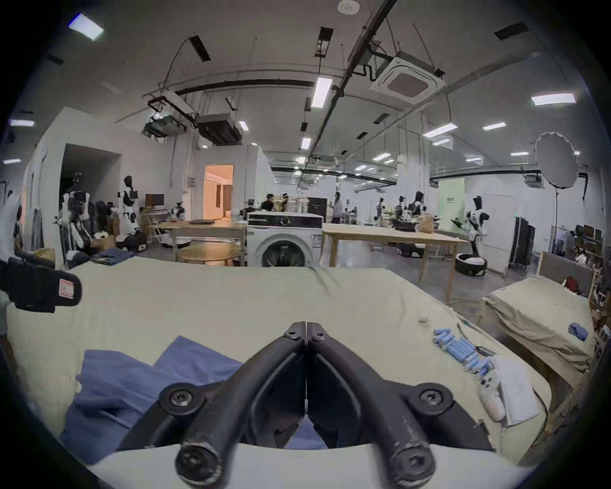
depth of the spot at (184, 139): 4.48 m
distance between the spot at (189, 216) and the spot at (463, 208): 8.07 m
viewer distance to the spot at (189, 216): 5.39 m
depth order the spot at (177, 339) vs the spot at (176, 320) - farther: the spot at (176, 320)
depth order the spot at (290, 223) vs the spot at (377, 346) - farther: the spot at (290, 223)
